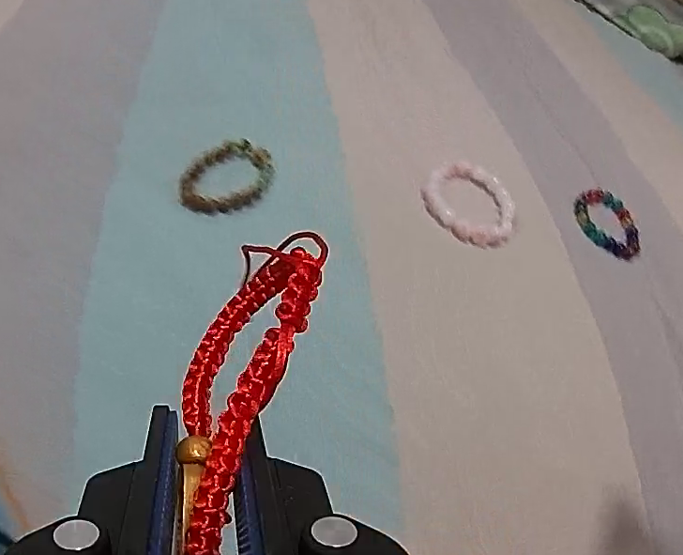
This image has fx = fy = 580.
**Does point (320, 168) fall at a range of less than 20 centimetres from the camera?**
No.

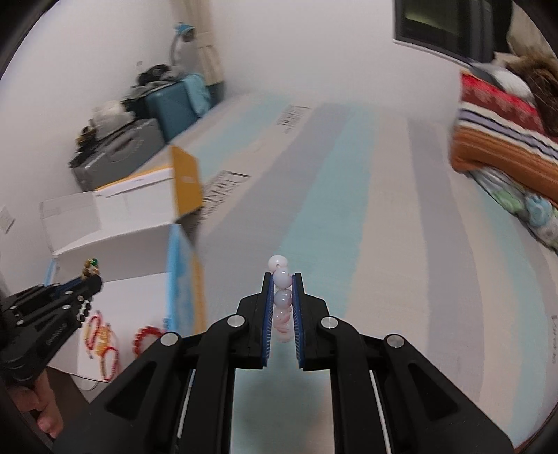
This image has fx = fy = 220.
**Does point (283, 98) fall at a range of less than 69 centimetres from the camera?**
No.

